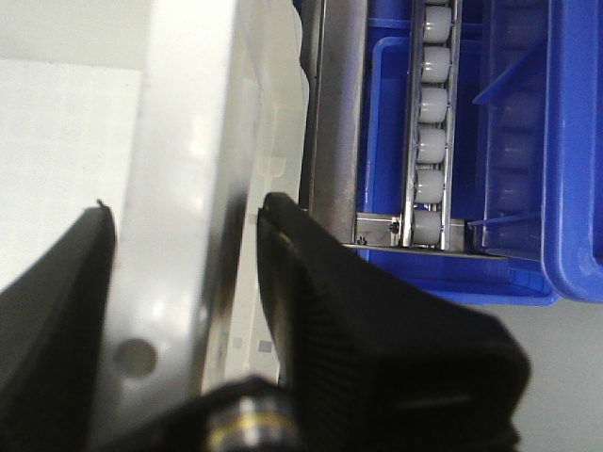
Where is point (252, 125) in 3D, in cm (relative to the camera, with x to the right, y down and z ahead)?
(-1.2, -2.2, 12.2)

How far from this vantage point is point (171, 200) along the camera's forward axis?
3.37 inches

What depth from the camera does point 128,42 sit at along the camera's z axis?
0.279m

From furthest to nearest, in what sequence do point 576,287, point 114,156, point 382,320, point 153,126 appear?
point 114,156 → point 576,287 → point 153,126 → point 382,320

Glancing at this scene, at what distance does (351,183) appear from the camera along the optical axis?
1.167ft

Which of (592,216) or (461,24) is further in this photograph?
(461,24)

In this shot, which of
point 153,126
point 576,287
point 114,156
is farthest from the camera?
point 114,156

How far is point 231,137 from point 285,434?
56 millimetres

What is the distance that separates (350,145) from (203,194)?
277 millimetres

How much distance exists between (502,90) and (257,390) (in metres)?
0.301

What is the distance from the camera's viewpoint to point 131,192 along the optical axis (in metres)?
0.083

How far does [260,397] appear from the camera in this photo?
6.4 centimetres

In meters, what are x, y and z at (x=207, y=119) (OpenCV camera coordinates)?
(-0.017, -0.017, 0.089)

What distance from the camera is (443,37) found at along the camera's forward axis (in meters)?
0.374

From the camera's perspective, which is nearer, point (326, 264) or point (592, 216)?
point (326, 264)

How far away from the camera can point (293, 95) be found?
29.6cm

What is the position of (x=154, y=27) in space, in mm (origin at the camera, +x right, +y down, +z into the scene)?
(-28, -35, 90)

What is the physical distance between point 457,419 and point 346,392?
1.5cm

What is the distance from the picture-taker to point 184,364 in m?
0.078

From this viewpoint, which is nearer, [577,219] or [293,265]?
[293,265]

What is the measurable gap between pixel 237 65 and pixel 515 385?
7.6 cm

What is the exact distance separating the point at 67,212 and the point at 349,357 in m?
0.302

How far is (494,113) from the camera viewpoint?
0.324m
